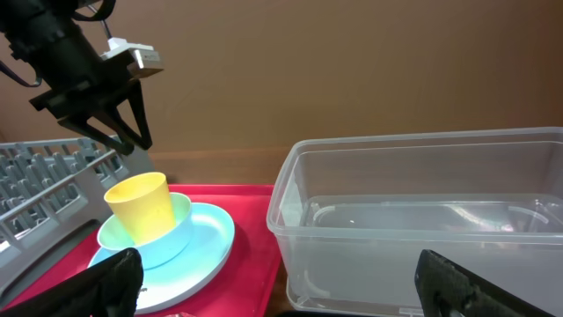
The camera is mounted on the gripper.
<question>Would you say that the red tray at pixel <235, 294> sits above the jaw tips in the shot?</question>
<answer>No.</answer>
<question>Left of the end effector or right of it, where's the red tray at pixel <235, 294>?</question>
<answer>Left.</answer>
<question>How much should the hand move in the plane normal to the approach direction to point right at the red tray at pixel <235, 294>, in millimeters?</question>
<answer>Left 47mm; down 186mm.</answer>
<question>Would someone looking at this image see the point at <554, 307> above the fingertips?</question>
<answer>No.</answer>
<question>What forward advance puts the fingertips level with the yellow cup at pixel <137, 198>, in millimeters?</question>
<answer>About 209mm.</answer>
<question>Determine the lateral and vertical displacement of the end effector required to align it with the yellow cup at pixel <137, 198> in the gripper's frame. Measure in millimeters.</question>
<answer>Left 166mm; down 110mm.</answer>
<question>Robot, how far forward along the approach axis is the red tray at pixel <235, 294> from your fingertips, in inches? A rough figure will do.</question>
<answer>About 6in.</answer>
